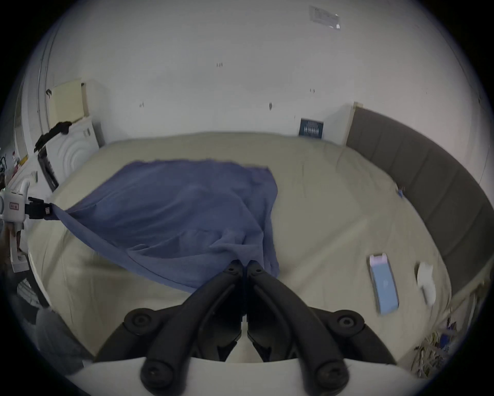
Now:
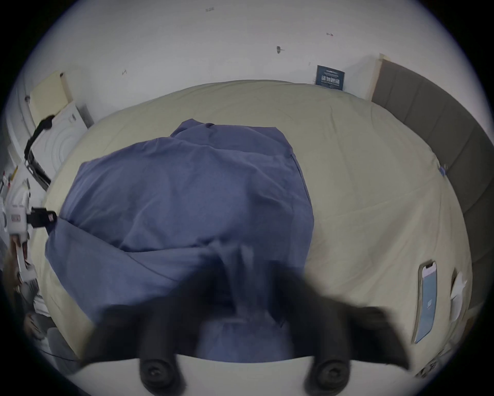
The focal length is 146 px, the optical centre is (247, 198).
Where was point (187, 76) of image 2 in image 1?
[196, 121]
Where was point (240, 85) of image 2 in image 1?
[239, 137]
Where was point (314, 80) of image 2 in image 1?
[298, 131]
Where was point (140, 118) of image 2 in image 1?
[159, 154]
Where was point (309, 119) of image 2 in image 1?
[286, 169]
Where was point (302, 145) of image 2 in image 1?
[277, 187]
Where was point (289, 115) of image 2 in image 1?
[272, 166]
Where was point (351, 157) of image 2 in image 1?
[310, 193]
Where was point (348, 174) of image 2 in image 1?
[305, 204]
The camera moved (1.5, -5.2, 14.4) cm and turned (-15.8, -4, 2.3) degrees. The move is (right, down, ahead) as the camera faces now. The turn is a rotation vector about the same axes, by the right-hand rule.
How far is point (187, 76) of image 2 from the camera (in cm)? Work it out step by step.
Same point in image 1: (196, 121)
Lens distortion: too large to triangulate
Depth by eye ≈ 60.1 cm
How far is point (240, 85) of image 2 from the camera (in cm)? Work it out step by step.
Same point in image 1: (239, 137)
Lens distortion: too large to triangulate
Depth by eye ≈ 50.9 cm
